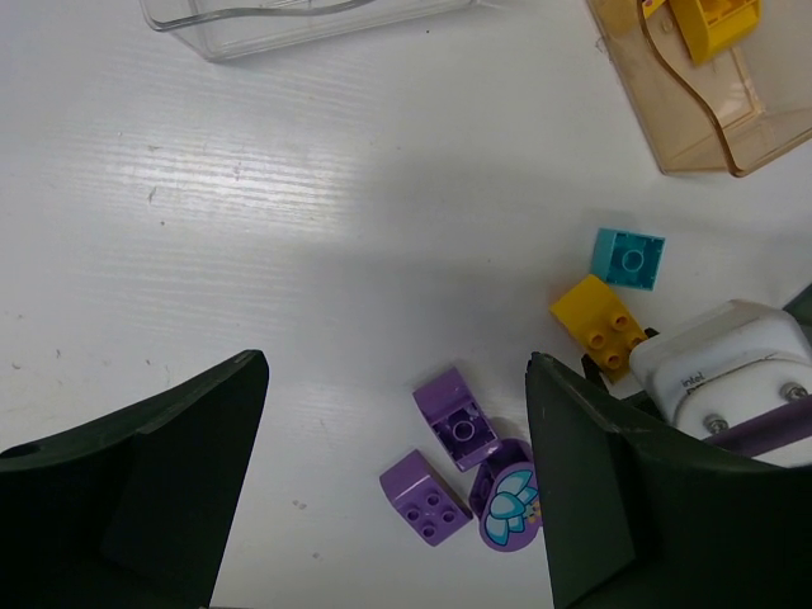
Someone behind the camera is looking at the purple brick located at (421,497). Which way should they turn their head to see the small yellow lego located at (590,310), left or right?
right
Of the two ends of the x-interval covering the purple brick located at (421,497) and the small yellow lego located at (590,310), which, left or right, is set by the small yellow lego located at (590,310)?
right
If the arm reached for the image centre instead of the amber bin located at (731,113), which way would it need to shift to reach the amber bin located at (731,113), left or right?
right
